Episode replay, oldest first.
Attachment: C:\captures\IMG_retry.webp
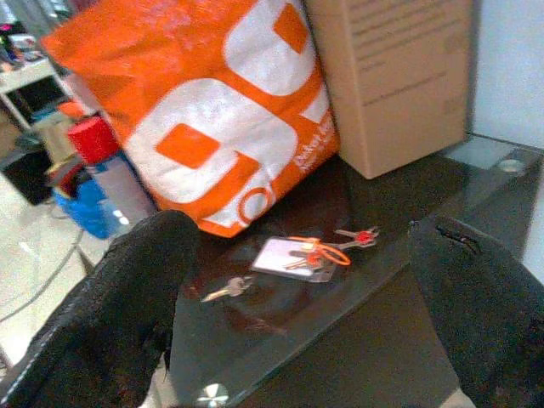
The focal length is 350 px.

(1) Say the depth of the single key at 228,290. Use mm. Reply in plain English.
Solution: Relative to the camera, the single key at 228,290 sits at a depth of 432 millimetres.
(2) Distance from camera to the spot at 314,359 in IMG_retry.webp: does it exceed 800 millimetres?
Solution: nope
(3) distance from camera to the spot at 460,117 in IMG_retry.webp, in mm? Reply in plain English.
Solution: Seen from the camera, the spot at 460,117 in IMG_retry.webp lies at a depth of 499 millimetres.
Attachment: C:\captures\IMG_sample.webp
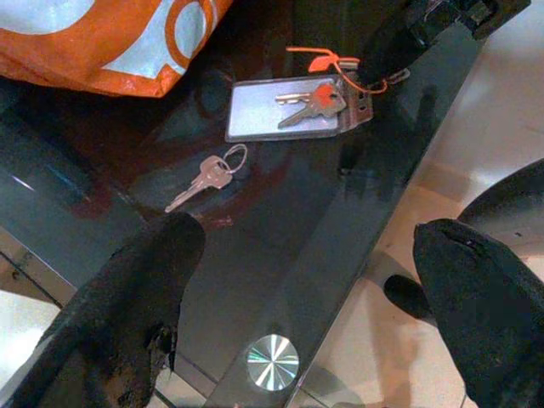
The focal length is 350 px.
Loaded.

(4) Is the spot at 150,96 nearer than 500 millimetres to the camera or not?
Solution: yep
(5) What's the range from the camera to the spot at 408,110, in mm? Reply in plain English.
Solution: The spot at 408,110 has a depth from the camera of 228 millimetres.
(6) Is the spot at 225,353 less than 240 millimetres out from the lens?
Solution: yep
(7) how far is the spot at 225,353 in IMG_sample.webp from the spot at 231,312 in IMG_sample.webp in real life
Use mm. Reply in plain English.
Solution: The real-world distance between the spot at 231,312 in IMG_sample.webp and the spot at 225,353 in IMG_sample.webp is approximately 22 millimetres.
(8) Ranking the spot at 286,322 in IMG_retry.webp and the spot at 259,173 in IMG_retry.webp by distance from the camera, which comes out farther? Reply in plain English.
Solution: Checking the spot at 286,322 in IMG_retry.webp against the spot at 259,173 in IMG_retry.webp, the farther from the camera turns out to be the spot at 259,173 in IMG_retry.webp.
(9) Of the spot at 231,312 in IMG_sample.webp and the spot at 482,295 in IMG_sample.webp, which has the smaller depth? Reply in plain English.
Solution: Weighing the spot at 231,312 in IMG_sample.webp against the spot at 482,295 in IMG_sample.webp for camera distance, the nearer is the spot at 482,295 in IMG_sample.webp.
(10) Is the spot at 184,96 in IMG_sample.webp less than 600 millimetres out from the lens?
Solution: yep
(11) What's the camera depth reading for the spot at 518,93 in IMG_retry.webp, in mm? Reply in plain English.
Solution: The spot at 518,93 in IMG_retry.webp appears at a camera distance of 464 millimetres.
